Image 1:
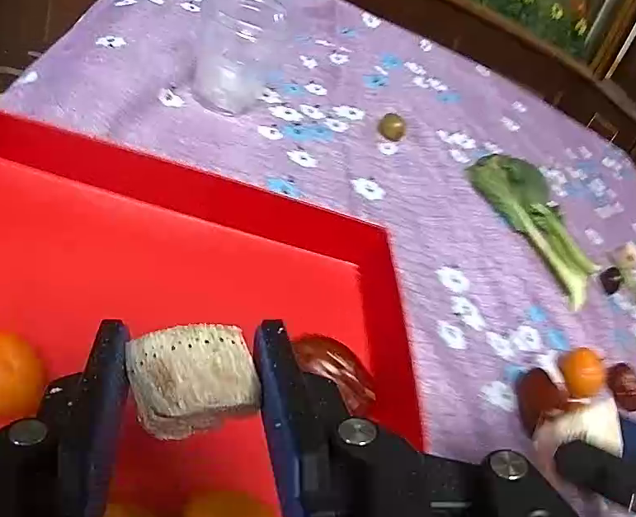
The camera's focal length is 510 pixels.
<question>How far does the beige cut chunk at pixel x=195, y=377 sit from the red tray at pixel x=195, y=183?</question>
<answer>approximately 0.172 meters</answer>
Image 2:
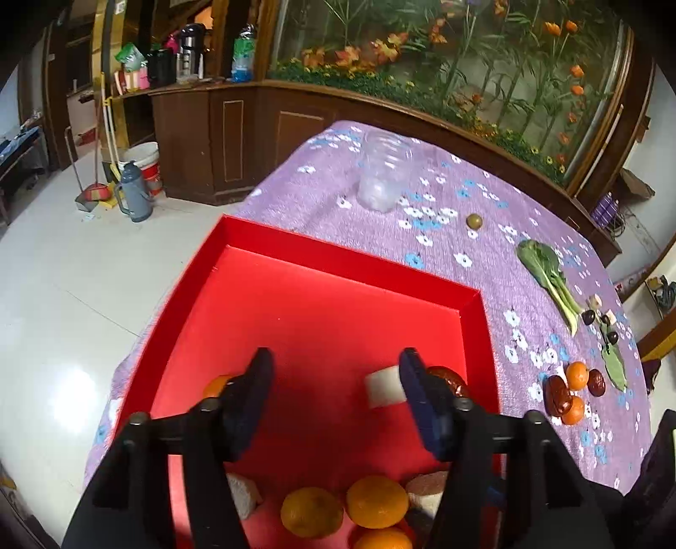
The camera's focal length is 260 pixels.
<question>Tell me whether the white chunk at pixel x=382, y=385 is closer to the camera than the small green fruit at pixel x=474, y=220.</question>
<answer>yes</answer>
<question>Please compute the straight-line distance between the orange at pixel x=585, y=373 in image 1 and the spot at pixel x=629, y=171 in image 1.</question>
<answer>approximately 0.611 meters</answer>
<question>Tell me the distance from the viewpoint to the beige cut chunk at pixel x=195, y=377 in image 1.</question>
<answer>approximately 0.108 meters</answer>
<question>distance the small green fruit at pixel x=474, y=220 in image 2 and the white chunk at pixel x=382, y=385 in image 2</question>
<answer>approximately 0.309 meters</answer>
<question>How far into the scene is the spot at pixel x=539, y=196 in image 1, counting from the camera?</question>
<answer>approximately 0.472 meters</answer>
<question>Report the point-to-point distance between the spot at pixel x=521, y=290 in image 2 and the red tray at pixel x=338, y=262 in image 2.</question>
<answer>approximately 0.259 meters</answer>
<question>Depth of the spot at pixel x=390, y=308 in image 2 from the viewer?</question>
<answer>approximately 0.218 meters</answer>
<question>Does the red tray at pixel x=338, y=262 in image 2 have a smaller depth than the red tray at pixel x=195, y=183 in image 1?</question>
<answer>yes</answer>
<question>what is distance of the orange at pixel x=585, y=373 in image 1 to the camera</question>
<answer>approximately 0.323 meters</answer>
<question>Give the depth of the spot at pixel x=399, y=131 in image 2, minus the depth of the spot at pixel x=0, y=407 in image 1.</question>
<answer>0.899 meters</answer>
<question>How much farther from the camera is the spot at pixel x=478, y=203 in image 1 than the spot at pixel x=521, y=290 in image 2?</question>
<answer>0.160 meters</answer>
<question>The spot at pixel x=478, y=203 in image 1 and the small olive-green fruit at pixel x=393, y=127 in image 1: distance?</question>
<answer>approximately 0.103 meters</answer>
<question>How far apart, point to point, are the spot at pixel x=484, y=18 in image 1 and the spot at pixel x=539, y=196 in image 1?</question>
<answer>approximately 1.029 meters</answer>
